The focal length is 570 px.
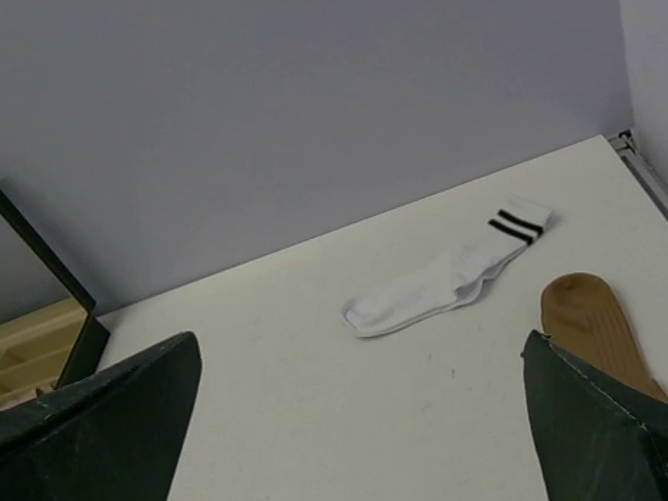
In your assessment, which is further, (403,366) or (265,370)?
(265,370)

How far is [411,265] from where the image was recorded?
2.386ft

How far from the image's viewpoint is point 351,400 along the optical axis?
60.3cm

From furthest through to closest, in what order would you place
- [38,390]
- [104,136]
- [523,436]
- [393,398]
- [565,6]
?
1. [38,390]
2. [104,136]
3. [565,6]
4. [393,398]
5. [523,436]

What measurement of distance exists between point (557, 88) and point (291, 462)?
573 mm

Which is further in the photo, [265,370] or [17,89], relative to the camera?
[17,89]

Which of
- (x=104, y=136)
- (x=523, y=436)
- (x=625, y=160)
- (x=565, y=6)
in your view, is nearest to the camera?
(x=523, y=436)

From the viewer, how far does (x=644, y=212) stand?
2.047 ft

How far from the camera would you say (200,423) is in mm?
678

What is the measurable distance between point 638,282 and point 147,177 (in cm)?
64.8

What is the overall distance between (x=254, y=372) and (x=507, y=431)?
1.085 ft

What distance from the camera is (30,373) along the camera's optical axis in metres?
0.868

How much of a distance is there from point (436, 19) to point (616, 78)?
25.5 centimetres

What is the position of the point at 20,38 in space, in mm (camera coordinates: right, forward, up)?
(-371, 711, 252)

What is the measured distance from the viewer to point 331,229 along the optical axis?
87.3 centimetres

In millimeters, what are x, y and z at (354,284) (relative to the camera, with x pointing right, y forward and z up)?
(29, 749, -45)

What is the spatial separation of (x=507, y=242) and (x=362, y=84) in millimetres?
275

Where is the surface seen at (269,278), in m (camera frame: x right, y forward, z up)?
(-0.093, 0.841, -0.042)

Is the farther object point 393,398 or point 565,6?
point 565,6

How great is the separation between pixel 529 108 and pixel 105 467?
2.471ft

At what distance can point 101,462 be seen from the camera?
0.330ft

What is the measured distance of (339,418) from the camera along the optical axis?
594 millimetres

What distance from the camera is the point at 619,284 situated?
0.567 meters
